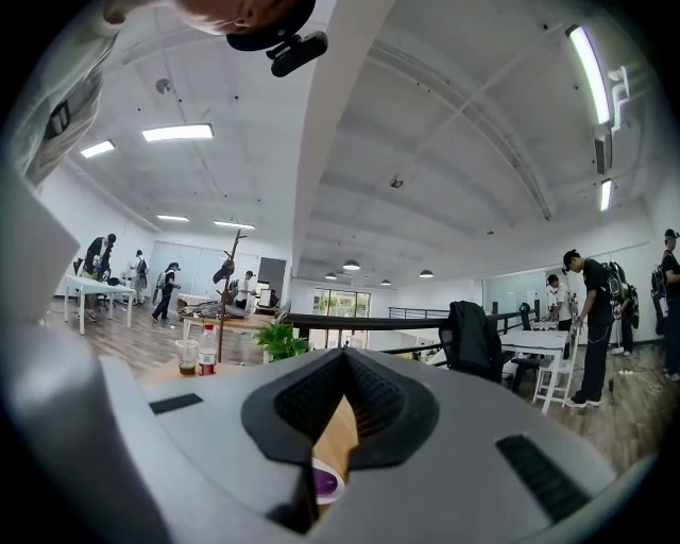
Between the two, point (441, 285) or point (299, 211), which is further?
point (441, 285)

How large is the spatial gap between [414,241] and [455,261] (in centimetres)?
184.5

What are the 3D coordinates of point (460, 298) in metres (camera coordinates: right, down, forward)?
(4.417, 1.083, 5.179)

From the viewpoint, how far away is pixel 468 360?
2.942 ft

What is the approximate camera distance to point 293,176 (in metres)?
3.137

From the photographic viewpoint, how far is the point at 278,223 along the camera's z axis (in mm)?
5203

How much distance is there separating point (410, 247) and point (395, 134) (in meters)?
4.375

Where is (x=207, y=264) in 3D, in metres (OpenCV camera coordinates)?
(-4.303, -0.164, 4.248)

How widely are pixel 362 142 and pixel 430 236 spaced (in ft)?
13.055

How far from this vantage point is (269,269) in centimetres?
509.4

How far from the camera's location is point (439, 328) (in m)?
1.160

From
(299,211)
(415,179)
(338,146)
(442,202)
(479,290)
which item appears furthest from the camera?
(479,290)

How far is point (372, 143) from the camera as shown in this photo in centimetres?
218.9

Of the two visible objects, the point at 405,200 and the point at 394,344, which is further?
the point at 394,344

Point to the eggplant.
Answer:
(322, 483)

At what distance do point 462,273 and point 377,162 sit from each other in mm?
4991

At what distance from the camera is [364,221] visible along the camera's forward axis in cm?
461.3

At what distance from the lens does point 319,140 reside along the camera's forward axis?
2.937 feet
